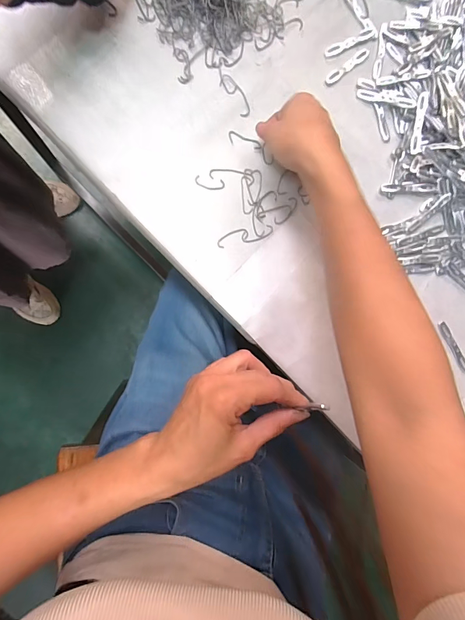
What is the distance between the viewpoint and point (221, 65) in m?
0.380

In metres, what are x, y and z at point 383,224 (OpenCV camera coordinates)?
(0.180, -0.103, 0.407)

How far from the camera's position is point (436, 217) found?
40.9cm

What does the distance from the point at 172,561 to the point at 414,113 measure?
545mm

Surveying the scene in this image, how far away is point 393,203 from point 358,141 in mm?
84

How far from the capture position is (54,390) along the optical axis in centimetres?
108.2

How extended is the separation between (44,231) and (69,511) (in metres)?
0.600

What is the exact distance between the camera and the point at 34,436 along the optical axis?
1.059 metres

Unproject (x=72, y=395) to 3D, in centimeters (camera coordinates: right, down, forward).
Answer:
(-51.9, 27.9, 110.5)

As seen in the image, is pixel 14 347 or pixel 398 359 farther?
pixel 14 347

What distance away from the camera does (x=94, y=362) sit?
44.73 inches

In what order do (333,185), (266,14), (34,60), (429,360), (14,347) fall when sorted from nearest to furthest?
1. (429,360)
2. (333,185)
3. (34,60)
4. (266,14)
5. (14,347)

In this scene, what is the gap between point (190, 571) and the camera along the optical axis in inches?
12.30

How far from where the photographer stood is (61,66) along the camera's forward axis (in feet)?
1.162

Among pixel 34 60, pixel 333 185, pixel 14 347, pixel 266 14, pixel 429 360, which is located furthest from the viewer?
pixel 14 347

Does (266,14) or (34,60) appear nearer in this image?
(34,60)

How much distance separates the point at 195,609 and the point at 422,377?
7.93 inches

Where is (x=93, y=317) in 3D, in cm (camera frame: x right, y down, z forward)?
(-46.0, 2.6, 112.7)

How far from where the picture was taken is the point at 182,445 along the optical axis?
0.785 ft

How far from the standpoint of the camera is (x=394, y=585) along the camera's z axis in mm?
200

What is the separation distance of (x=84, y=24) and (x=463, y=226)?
0.485m

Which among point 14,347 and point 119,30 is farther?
point 14,347

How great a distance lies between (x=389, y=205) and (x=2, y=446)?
48.99 inches
